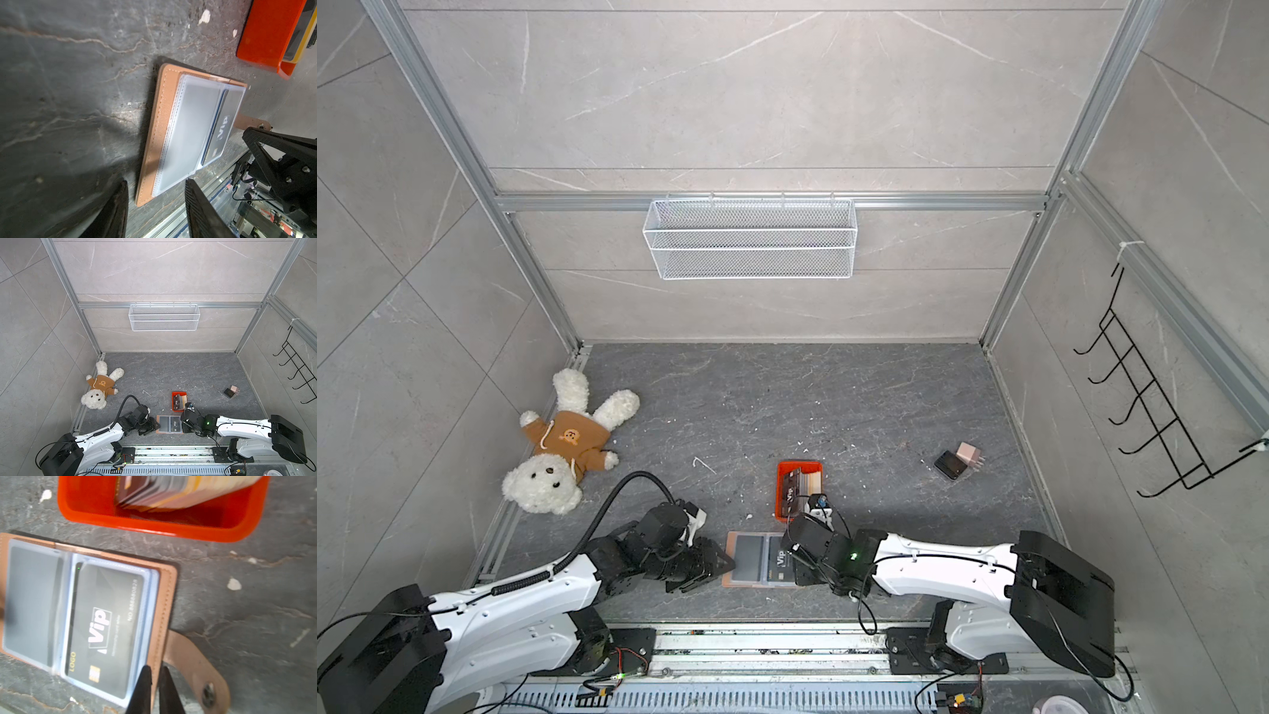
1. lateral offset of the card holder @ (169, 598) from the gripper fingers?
right 1.1 centimeters
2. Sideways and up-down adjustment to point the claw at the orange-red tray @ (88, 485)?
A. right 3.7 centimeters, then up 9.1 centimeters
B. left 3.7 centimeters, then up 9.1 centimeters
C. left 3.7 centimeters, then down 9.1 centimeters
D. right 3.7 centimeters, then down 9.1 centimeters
B
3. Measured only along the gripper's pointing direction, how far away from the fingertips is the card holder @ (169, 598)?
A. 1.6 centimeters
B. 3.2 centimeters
B
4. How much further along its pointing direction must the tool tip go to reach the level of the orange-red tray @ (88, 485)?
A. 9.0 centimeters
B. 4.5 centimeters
B
